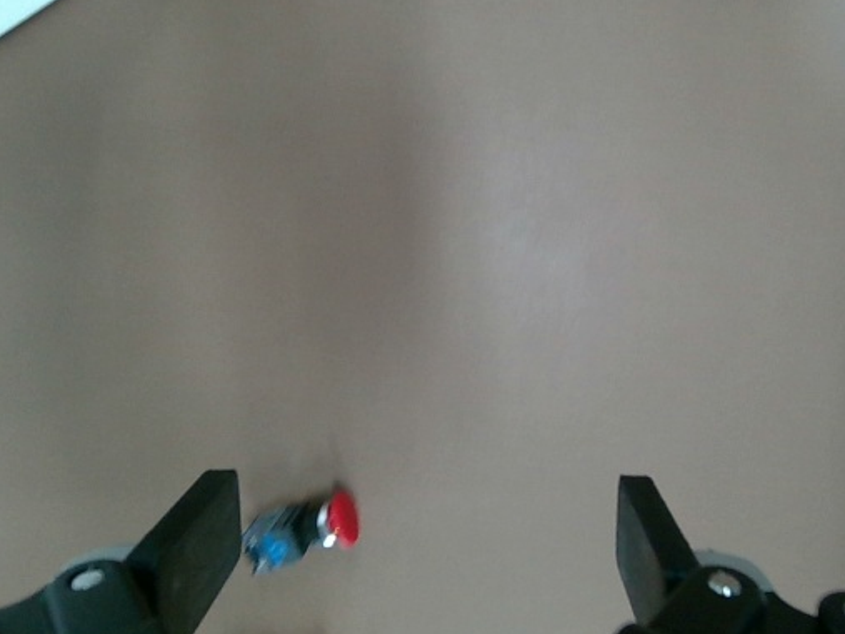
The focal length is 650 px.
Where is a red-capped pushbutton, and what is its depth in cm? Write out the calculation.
Pixel: (315, 526)
Edges: (292, 503), (307, 550)
Size in the image = √((307 − 292)² + (550 − 503)²) = 49 px
Actual size ≈ 3.6 cm
Distance = focal length × actual size ÷ size in the image = 650 × 3.6 ÷ 49 = 47.8 cm
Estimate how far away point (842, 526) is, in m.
0.501
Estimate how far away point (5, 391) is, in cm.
47.6
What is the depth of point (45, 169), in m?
0.459
